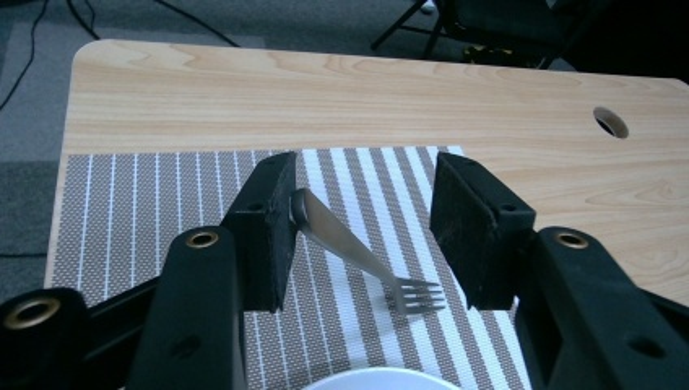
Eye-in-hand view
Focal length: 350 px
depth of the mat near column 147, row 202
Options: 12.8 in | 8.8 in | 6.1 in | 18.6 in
8.8 in
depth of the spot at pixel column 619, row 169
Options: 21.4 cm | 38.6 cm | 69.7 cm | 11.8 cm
38.6 cm
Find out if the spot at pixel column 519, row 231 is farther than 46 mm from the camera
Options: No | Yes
Yes
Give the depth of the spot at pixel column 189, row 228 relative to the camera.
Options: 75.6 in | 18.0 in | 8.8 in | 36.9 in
8.8 in
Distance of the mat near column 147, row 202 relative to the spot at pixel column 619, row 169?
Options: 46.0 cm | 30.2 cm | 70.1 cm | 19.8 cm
46.0 cm
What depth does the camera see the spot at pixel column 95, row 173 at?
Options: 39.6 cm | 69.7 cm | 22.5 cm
22.5 cm
